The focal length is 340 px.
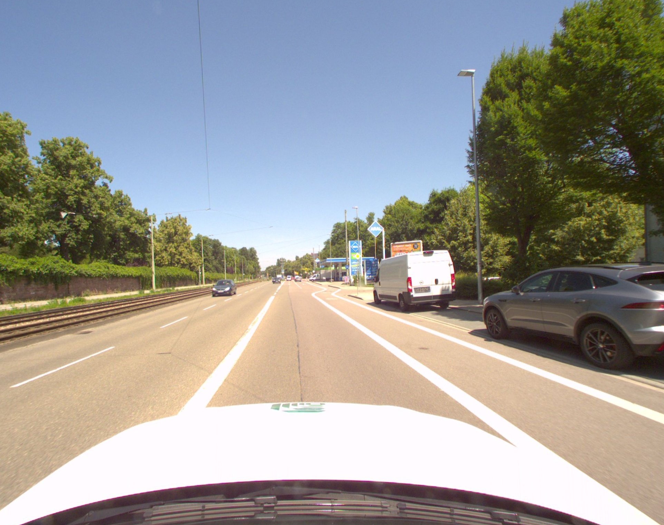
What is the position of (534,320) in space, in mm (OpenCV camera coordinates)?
(3971, 1158, 7176)

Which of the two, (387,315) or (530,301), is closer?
(530,301)

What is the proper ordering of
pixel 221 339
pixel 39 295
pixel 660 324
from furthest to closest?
pixel 39 295 > pixel 221 339 > pixel 660 324

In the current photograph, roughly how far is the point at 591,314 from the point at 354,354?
4.00 metres

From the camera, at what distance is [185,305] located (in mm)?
19262

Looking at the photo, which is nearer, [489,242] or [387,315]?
[387,315]

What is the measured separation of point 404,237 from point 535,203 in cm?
2872

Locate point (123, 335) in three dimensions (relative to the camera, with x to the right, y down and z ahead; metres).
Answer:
(-6.22, 2.14, 9.24)

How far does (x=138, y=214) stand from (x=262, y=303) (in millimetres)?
34506

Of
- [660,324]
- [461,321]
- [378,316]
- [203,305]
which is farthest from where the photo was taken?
[203,305]

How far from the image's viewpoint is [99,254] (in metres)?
40.0

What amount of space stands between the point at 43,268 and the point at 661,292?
3251 centimetres

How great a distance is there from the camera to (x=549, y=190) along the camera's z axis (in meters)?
13.9

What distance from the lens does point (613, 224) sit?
2658cm

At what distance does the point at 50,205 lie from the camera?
3574 cm

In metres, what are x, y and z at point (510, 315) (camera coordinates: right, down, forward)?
(3.88, 1.18, 7.94)

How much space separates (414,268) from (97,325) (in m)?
12.7

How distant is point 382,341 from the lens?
7.83 metres

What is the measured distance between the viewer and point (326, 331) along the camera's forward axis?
9.21m

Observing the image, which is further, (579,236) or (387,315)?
(579,236)

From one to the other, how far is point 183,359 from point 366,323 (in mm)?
6121

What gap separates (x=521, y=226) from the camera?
50.6 feet

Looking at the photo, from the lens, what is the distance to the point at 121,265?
44.3 metres
